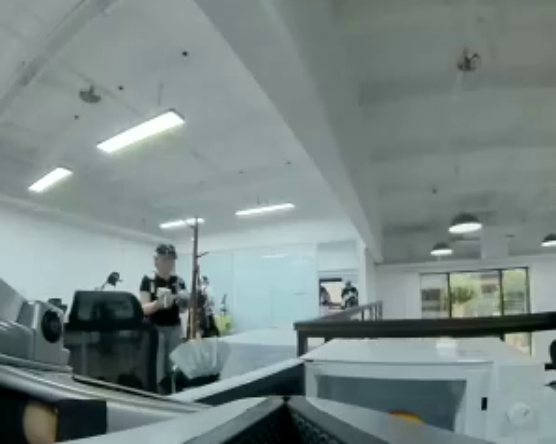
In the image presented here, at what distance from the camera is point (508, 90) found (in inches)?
103.66

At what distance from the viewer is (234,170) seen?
16.264 feet

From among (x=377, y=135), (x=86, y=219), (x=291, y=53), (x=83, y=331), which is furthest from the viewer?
(x=86, y=219)

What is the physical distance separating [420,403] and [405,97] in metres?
3.404

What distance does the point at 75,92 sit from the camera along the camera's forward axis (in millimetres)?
2929

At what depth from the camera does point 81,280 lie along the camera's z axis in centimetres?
436.2

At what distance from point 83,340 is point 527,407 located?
1405mm

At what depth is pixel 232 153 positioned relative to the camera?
4486 millimetres

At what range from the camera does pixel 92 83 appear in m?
2.858

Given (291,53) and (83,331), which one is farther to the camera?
(291,53)

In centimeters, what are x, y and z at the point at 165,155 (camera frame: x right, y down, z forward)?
(-180.8, -108.4, 439.1)

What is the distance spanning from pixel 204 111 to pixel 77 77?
1.574 metres

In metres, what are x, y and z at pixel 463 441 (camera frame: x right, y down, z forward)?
(0.050, 0.058, 0.053)

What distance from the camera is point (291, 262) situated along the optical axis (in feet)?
18.243

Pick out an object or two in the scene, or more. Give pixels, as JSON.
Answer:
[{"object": "microwave", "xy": [420, 385]}]

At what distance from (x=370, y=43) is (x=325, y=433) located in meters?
3.156

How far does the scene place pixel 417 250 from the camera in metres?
5.719

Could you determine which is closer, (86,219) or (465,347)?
(465,347)
